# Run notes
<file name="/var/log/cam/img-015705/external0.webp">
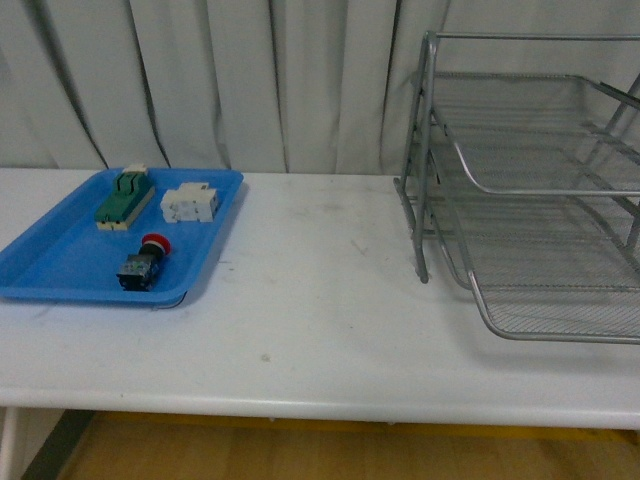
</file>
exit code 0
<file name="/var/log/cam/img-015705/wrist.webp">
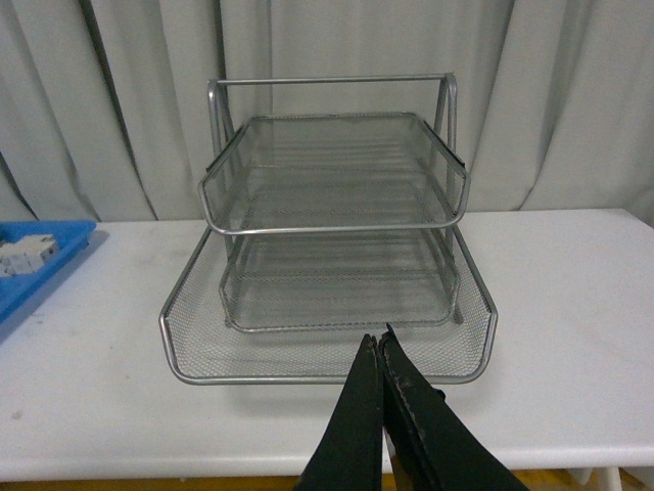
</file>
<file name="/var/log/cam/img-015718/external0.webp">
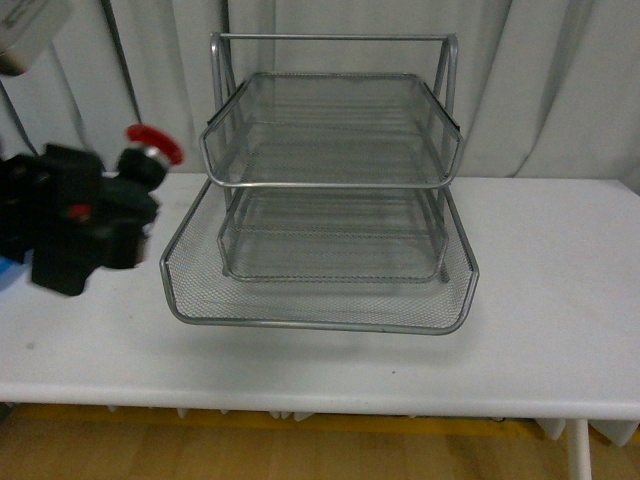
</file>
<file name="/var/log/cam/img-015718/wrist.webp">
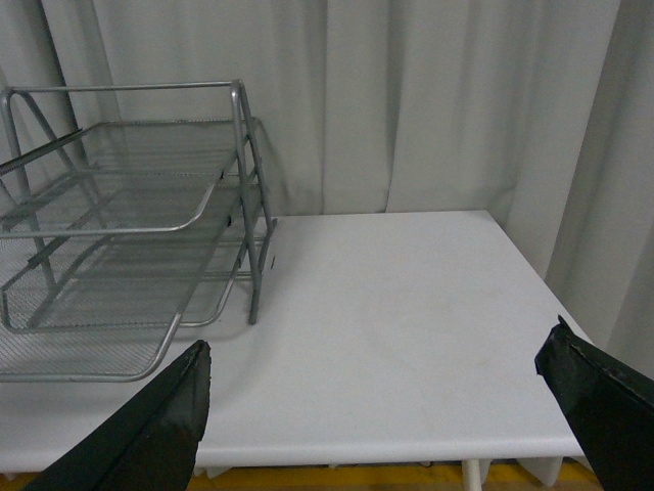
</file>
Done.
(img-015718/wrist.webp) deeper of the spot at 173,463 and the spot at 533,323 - the spot at 533,323
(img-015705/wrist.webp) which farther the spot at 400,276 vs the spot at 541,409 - the spot at 400,276
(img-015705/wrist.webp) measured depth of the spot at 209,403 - 16.0 in
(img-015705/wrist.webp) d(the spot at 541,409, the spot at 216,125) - 18.1 in
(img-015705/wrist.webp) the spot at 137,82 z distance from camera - 24.1 in
